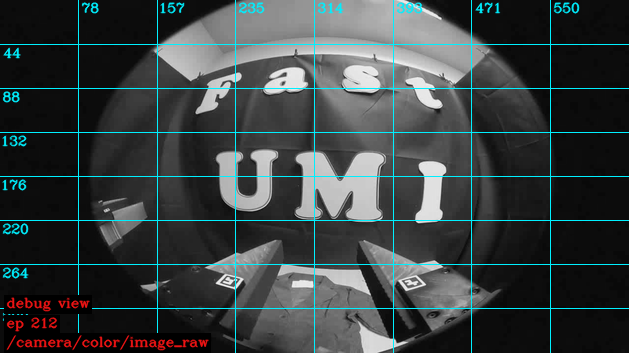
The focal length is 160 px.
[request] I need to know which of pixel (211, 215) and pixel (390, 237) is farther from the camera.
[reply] Pixel (211, 215) is deeper.
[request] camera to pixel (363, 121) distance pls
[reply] Estimated at 24.1 inches.
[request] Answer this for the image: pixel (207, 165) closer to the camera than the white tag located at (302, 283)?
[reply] No.
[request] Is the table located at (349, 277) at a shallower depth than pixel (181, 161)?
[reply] Yes.
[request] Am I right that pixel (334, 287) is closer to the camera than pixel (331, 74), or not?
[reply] Yes.
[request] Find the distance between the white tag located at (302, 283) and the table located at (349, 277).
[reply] It's about 8.1 inches.
